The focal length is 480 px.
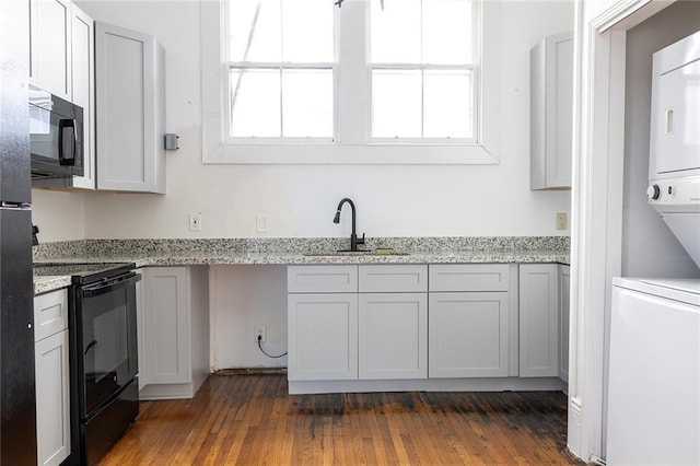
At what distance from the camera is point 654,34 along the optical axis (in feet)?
6.82

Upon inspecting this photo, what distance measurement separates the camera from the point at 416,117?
3.47m

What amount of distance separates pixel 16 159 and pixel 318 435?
1.77m

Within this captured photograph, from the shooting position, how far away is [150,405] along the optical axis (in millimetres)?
2807

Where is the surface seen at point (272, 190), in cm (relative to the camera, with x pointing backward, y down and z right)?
(-336, -30, -54)

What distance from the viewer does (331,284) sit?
113 inches

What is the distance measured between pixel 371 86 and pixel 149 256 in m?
1.89

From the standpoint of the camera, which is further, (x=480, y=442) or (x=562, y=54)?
(x=562, y=54)

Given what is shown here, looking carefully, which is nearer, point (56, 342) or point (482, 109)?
point (56, 342)

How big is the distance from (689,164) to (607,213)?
41 cm

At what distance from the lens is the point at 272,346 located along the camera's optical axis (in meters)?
3.40

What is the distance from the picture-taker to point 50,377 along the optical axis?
1902 millimetres

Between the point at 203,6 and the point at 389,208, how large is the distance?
6.19ft

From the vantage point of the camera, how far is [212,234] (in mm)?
3344

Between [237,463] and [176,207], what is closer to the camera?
[237,463]

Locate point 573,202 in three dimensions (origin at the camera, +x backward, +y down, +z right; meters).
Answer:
(-2.18, -0.14, 1.02)

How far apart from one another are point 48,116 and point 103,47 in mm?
843

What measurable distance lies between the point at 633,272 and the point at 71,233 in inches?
128

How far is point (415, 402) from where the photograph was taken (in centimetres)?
282

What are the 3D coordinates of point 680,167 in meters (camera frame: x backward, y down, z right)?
(-1.76, -0.24, 1.22)

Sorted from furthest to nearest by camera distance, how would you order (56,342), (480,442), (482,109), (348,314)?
1. (482,109)
2. (348,314)
3. (480,442)
4. (56,342)

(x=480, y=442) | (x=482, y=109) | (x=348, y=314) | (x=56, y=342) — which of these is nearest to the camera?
(x=56, y=342)

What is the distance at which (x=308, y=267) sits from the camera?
2.87 meters
